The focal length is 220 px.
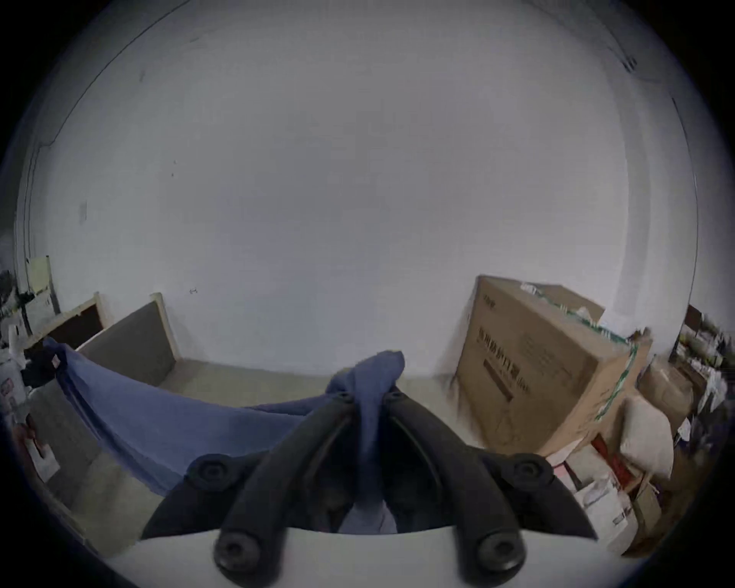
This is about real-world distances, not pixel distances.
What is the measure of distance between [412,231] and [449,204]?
178 mm

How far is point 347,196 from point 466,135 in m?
0.527

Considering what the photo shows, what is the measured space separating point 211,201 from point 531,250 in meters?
1.397

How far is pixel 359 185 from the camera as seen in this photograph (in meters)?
0.700

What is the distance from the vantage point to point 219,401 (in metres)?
0.698

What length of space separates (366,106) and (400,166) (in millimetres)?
268

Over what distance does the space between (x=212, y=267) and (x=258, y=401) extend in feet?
1.946

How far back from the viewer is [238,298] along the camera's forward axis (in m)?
0.822

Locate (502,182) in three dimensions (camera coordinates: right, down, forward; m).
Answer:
(0.544, -0.454, 0.694)

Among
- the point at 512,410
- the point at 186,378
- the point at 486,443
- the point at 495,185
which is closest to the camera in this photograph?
the point at 512,410

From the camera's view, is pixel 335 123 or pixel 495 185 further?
pixel 495 185

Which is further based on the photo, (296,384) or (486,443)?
(296,384)

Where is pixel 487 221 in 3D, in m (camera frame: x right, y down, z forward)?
(0.477, -0.292, 0.753)

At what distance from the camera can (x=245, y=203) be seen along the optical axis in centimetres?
69.7

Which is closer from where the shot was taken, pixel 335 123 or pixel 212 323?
pixel 335 123

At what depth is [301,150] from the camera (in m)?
0.643

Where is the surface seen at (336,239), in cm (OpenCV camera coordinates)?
(-11.2, -19.8, 76.5)

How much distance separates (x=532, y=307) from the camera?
0.534 m

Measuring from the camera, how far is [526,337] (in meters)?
0.534

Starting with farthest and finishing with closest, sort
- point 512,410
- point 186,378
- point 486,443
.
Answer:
point 186,378 → point 486,443 → point 512,410

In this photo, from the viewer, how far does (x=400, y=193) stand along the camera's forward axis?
2.345ft

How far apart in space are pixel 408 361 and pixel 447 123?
40.17 inches

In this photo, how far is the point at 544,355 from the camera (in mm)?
444
